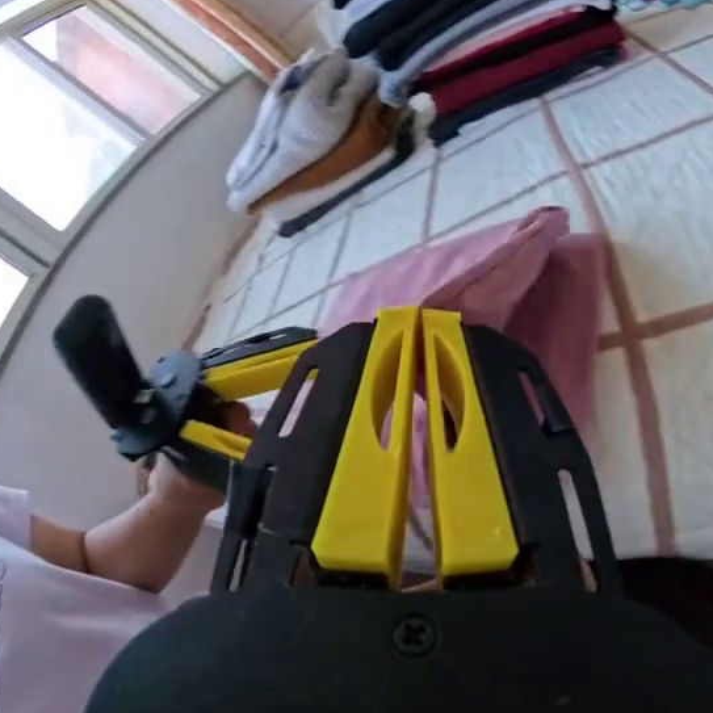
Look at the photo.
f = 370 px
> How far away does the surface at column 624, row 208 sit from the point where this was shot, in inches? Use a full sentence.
As far as I can tell, the surface at column 624, row 208 is 9.1 inches from the camera.
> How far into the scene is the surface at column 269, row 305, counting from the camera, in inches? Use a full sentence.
The distance from the camera to the surface at column 269, row 305 is 28.7 inches.
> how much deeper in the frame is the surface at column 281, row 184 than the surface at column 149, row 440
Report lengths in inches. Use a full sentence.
Relative to the surface at column 149, row 440, the surface at column 281, row 184 is further back by 19.7 inches.
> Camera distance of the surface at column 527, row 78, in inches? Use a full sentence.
Along the camera's viewing axis, the surface at column 527, row 78 is 15.8 inches out.
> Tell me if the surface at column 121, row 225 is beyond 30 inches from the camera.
yep
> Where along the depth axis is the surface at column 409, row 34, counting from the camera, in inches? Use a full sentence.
The depth of the surface at column 409, row 34 is 15.6 inches.
